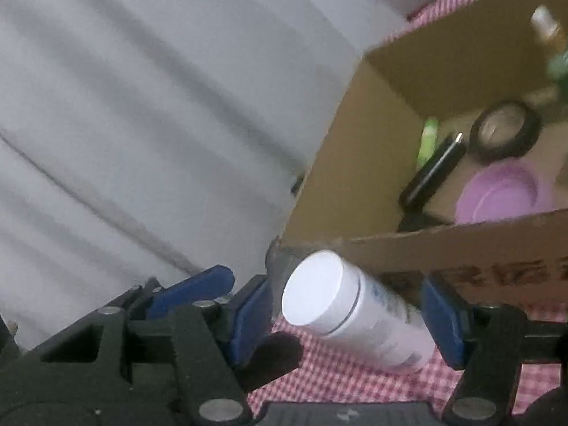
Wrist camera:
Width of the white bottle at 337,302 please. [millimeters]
46 millimeters
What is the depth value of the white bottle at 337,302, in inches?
9.2 inches
